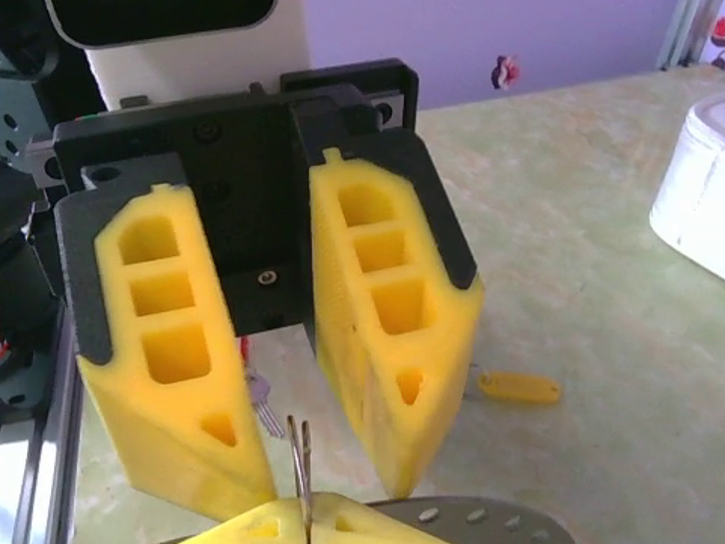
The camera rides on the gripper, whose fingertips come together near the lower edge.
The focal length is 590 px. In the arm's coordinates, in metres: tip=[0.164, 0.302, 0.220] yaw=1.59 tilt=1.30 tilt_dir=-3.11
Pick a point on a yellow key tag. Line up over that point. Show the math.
Yellow key tag: pixel (519, 386)
Spot straight below the gripper: below the picture
Error right in the picture ~ 0.123 m
Error up in the picture ~ 0.191 m
Picture right, in the arm's axes = (cos(yaw), sin(yaw)) = (cos(1.59), sin(1.59)) = (-0.019, 1.000)
Picture up, in the arm's axes = (-sin(yaw), cos(yaw)) = (-1.000, -0.019)
Move = error right * picture right + error up * picture up = 0.123 * (-0.019, 1.000) + 0.191 * (-1.000, -0.019) = (-0.193, 0.119) m
Goal = tip + move = (0.164, 0.302) + (-0.193, 0.119) = (-0.029, 0.421) m
Distance to move = sqrt((-0.193)**2 + 0.119**2) = 0.227 m
Lined up to begin with (within 0.02 m)? 0.227 >= 0.02, so no
